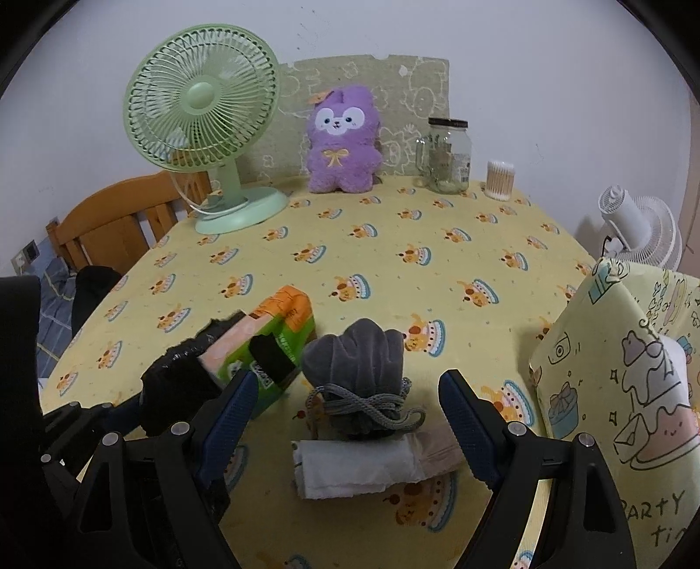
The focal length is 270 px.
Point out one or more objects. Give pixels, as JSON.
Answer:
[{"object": "patterned fabric bin", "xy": [613, 394]}]

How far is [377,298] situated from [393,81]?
47.4cm

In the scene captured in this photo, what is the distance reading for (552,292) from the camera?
218 millimetres

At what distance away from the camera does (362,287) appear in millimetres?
245

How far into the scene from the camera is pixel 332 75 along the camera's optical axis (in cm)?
39.9

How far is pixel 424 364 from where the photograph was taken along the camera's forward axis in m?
0.176

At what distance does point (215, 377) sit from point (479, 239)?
12.41 inches

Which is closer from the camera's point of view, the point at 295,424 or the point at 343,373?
the point at 343,373

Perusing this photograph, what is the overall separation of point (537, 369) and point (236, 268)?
303 millimetres

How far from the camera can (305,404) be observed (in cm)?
16.0

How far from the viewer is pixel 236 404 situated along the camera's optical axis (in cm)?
8.9

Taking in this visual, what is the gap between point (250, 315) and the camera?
0.142 m

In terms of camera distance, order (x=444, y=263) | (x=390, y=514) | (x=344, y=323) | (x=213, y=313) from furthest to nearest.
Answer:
(x=444, y=263), (x=213, y=313), (x=344, y=323), (x=390, y=514)

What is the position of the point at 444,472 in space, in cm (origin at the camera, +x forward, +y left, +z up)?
(10.3, -4.5, -8.0)

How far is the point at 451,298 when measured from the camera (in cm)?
22.3

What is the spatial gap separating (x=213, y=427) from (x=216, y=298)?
8.02 inches

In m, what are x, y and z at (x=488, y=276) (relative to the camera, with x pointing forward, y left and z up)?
(0.244, -0.141, 0.026)

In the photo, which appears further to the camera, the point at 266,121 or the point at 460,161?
the point at 460,161
